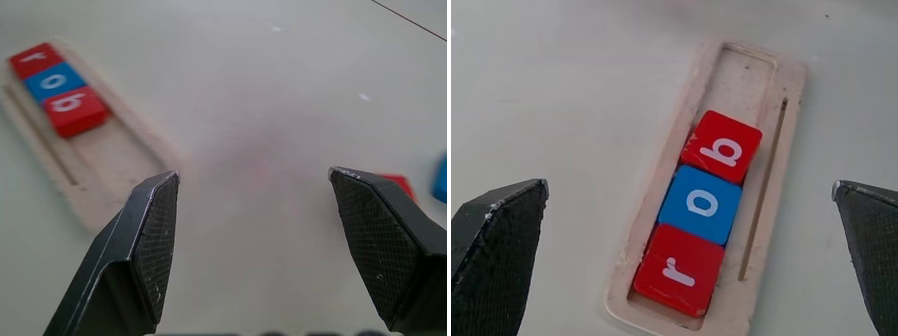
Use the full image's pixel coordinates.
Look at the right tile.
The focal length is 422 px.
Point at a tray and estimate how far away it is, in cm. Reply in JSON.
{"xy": [765, 83], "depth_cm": 23.3}
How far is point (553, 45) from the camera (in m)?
0.234
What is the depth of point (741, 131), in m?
0.204
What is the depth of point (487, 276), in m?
0.069
